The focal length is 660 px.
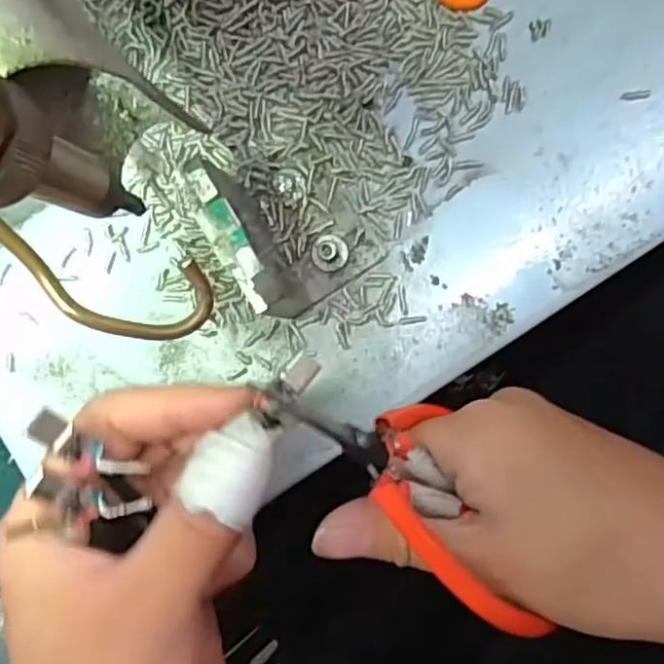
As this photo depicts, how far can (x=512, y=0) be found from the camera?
218 mm

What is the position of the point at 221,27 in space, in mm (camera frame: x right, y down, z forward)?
(-38, -107, 235)

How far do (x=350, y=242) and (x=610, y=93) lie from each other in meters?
0.10

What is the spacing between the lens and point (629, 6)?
0.693ft

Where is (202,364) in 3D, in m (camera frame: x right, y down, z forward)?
(-0.045, 0.012, 0.238)

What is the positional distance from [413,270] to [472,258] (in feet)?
0.07

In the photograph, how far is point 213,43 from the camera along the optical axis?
23.5 cm

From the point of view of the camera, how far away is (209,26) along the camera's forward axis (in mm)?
236

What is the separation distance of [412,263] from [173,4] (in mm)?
125

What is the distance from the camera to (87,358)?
0.25 m

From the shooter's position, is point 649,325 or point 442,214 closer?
point 442,214

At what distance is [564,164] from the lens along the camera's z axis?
0.701ft

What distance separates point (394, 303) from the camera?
0.22m

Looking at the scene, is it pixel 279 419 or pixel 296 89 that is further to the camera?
pixel 296 89

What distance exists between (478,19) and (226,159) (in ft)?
0.32

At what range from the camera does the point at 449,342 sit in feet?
0.72

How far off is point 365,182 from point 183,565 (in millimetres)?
133

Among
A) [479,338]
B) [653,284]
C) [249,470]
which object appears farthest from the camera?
[653,284]

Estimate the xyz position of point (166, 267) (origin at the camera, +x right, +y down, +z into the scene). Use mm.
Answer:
(-58, -23, 240)

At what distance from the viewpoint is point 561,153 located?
214mm

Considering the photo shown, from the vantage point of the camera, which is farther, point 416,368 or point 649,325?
point 649,325

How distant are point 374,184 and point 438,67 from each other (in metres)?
0.04

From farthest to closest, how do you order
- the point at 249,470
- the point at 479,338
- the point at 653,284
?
the point at 653,284
the point at 479,338
the point at 249,470
